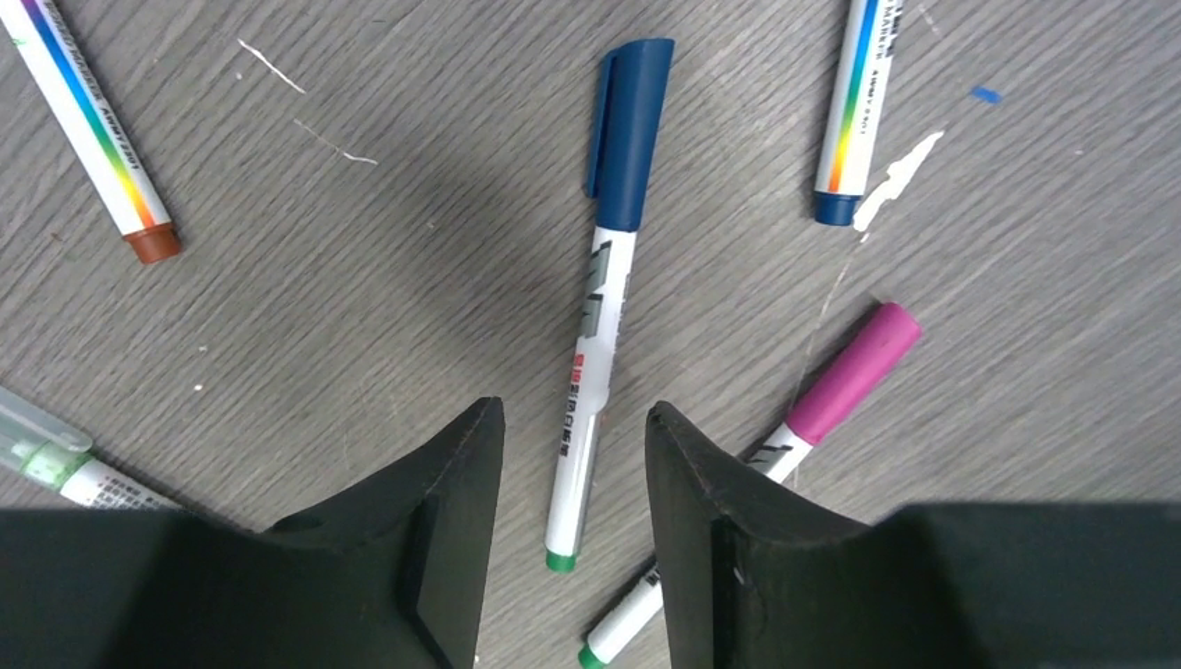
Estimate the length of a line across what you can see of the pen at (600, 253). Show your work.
True size ≈ 13.1 cm
Edges: (545, 544), (641, 40)
Apparent size = √((641 - 545)² + (544 - 40)²) = 513 px
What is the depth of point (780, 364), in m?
0.164
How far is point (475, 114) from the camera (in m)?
0.141
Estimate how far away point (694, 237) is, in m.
0.152
